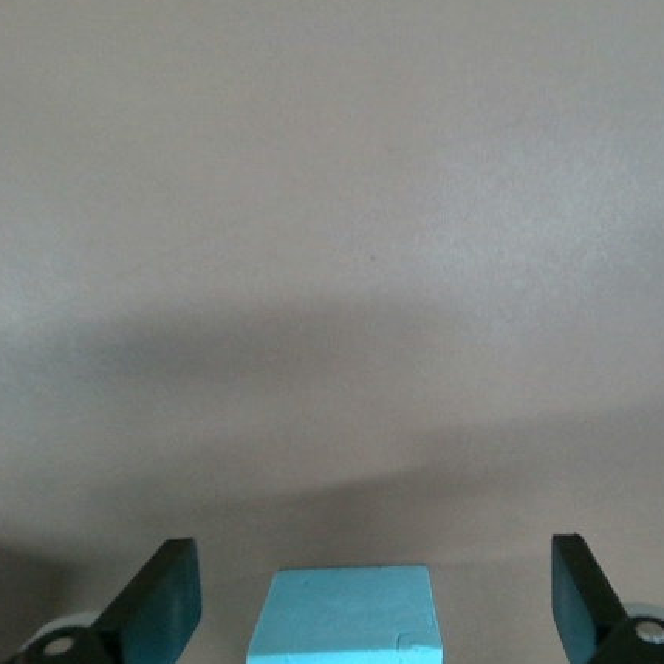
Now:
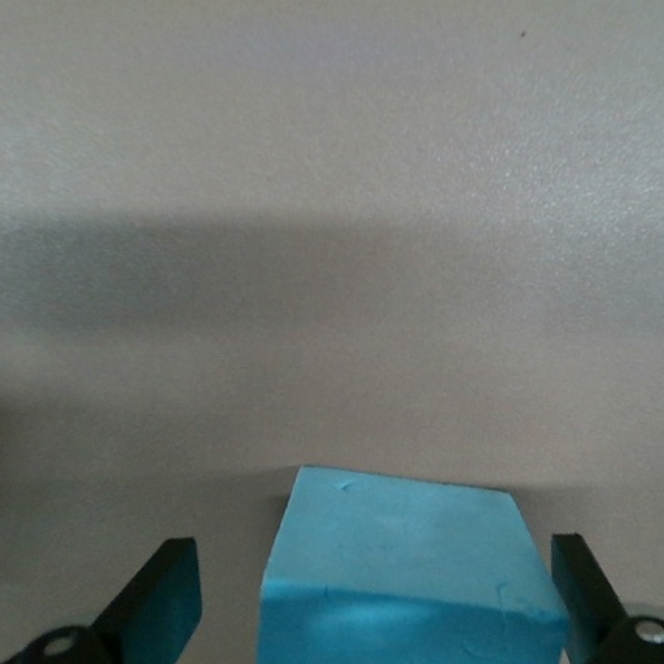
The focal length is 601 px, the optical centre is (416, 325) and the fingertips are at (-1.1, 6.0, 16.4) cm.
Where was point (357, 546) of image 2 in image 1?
[309, 623]
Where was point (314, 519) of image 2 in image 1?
[282, 609]
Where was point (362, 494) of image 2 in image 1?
[317, 585]
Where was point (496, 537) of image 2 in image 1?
[406, 601]
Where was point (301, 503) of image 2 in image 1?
[273, 600]
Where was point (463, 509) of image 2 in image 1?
[387, 584]
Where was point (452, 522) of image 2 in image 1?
[377, 595]
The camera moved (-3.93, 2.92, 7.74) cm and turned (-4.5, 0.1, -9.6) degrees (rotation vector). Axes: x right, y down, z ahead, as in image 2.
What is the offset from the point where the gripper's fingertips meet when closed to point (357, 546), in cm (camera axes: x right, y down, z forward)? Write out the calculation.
Match in image 1: (309, 623)
Lens distortion: small
Without the rotation = (309, 623) rotated by (4.5, -0.1, 9.6) degrees = (269, 546)
Parallax in x = 269 - 357 = -88 px
Pixels from centre = 269 - 416 = -147 px
Depth = (focal length * move right - pixels from centre * move ahead) / parallax = (601 * (-3.93) - (-147) * 7.74) / (-88) = (-2361.93 - (-1137.78)) / (-88) = -1224.15 / (-88) = 13.9 cm
Right of the camera = (x - centre x) * depth / focal length = (357 - 416) * 13.9 / 601 = -1.4 cm
Down from the camera = (y - centre y) * depth / focal length = (546 - 325) * 13.9 / 601 = 5.1 cm
Offset = (right, down, depth) - fingertips = (-1.4, 5.1, 13.9) - (-1.1, 6.0, 16.4) = (-0.3, -0.9, -2.5) cm
Between the fingers? maybe
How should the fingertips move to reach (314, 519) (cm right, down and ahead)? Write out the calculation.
Match in image 1: (282, 609)
Lens distortion: small
Without the rotation = (282, 609) rotated by (4.5, -0.1, 9.6) degrees = (245, 528)
Parallax in x = 245 - 314 = -69 px
Pixels from centre = 245 - 416 = -171 px
Depth = (focal length * move right - pixels from centre * move ahead) / parallax = (601 * (-3.93) - (-171) * 7.74) / (-69) = (-2361.93 - (-1323.54)) / (-69) = -1038.39 / (-69) = 15.0 cm
Right of the camera = (x - centre x) * depth / focal length = (314 - 416) * 15.0 / 601 = -2.5 cm
Down from the camera = (y - centre y) * depth / focal length = (519 - 325) * 15.0 / 601 = 4.8 cm
Offset = (right, down, depth) - fingertips = (-2.5, 4.8, 15.0) - (-1.1, 6.0, 16.4) = (-1.4, -1.2, -1.4) cm
Between the fingers? maybe
